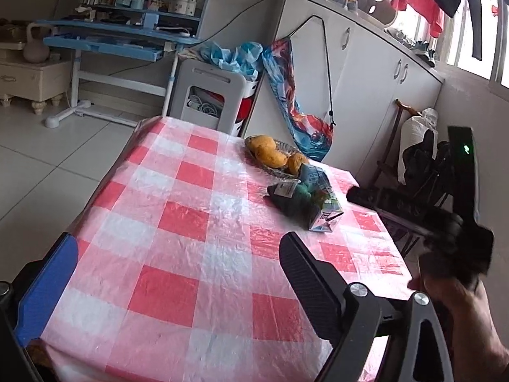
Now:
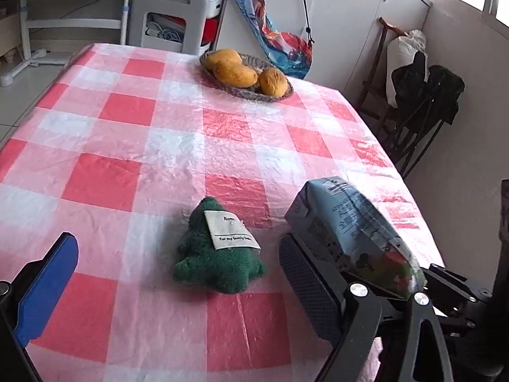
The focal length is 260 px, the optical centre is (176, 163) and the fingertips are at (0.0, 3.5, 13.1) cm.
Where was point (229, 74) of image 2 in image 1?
[267, 157]
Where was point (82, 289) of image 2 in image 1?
[175, 283]
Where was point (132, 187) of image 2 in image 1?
[204, 227]
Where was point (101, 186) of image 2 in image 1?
[184, 224]
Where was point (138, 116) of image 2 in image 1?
[202, 181]
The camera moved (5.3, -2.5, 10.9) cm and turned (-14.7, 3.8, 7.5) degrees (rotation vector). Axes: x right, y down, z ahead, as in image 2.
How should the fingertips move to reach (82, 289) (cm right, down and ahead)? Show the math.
Match in image 1: (175, 283)
Lens distortion: too large to triangulate
Estimated depth ~ 13.8 cm
Right of the camera ~ -5.8 cm
Down from the camera ~ 7.7 cm
Offset = (right, down, depth) - fingertips = (-5.8, 7.7, 13.8) - (0.0, 3.5, 13.1) = (-5.8, 4.2, 0.7) cm
Between the fingers? no
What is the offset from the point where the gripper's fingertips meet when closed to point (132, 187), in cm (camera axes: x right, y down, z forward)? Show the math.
Match in image 1: (204, 227)
Lens distortion: small
Without the rotation = (204, 227) rotated by (14.7, -3.8, -7.5) degrees = (190, 156)
Shift in x = 190 - 132 = 58 px
Pixels from centre = 190 - 176 = 14 px
Depth = (focal length * move right - pixels from centre * move ahead) / shift = (260 * 5.3 - 14 * 10.9) / 58 = (1378 - 152.6) / 58 = 1225.4 / 58 = 21.1 cm
Right of the camera = (x - centre x) * depth / focal length = (132 - 176) * 21.1 / 260 = -3.6 cm
Down from the camera = (y - centre y) * depth / focal length = (187 - 163) * 21.1 / 260 = 1.9 cm
Offset = (right, down, depth) - fingertips = (-3.6, 1.9, 21.1) - (0.0, 3.5, 13.1) = (-3.6, -1.6, 8.0) cm
Between the fingers? no
